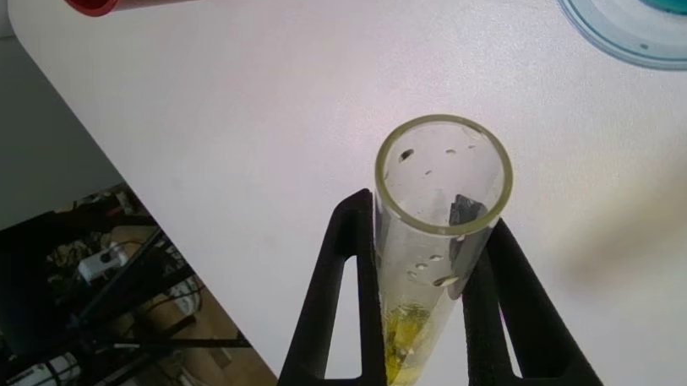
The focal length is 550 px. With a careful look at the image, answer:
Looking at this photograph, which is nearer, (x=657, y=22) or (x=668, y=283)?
(x=657, y=22)

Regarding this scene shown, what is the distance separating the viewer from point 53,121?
726mm

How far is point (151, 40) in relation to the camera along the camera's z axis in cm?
41.1

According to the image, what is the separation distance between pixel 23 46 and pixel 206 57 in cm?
32.1

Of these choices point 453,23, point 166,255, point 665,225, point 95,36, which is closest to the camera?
point 665,225

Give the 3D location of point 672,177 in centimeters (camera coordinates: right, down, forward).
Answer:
(13.5, -0.6, 21.7)

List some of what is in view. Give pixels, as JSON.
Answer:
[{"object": "test tube", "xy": [439, 209]}]

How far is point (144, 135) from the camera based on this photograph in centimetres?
46.2

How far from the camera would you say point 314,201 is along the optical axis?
360 millimetres

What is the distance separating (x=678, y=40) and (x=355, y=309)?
25.7 cm

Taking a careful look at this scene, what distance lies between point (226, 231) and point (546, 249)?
0.259 metres

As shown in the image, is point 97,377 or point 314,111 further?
point 97,377

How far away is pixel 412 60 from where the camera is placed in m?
0.278

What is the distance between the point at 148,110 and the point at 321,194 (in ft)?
0.590

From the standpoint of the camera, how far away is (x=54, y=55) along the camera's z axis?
1.672 feet

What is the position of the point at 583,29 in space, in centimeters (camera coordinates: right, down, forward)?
(8.2, -5.5, 18.5)

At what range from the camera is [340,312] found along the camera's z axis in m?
0.385

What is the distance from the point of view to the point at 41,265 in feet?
5.377
